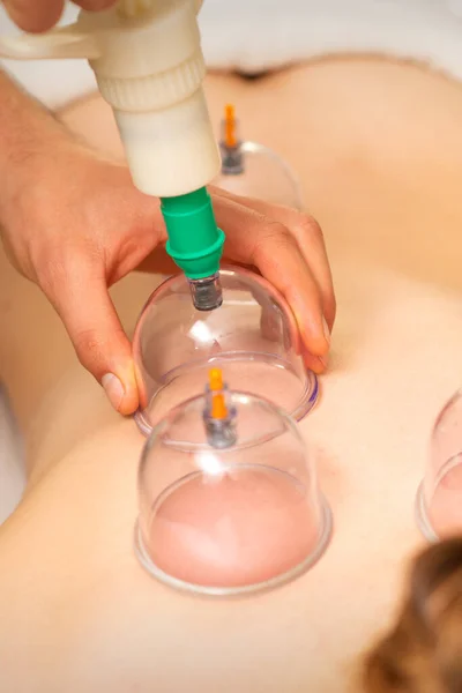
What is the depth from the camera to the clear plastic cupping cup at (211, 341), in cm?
50.6
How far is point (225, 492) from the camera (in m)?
0.445
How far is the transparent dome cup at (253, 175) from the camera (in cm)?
63.9
